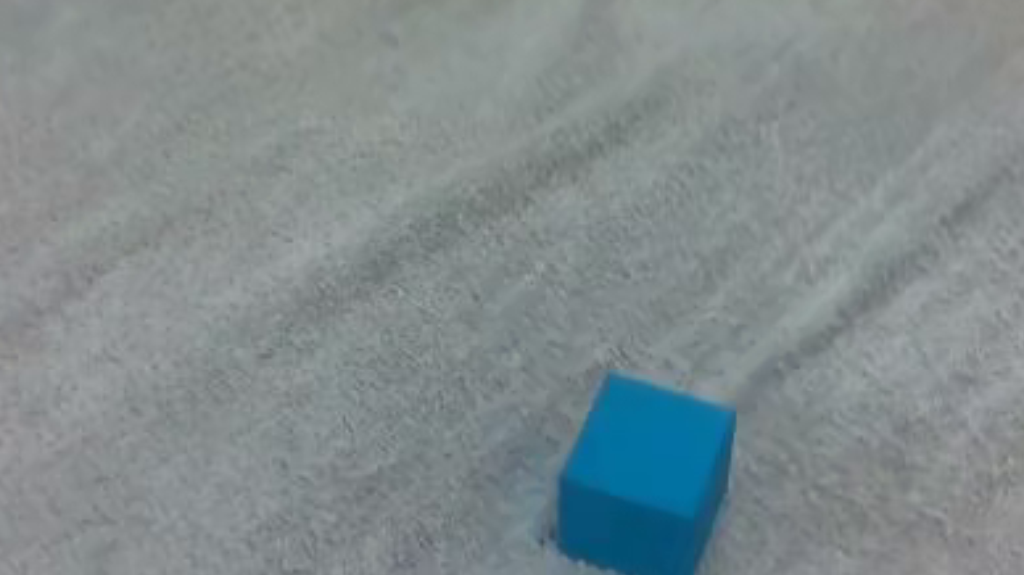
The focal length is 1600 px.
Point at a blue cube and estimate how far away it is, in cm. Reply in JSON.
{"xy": [642, 486], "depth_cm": 40.6}
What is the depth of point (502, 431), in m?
0.46
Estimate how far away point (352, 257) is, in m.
0.50
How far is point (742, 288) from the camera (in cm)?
49.4
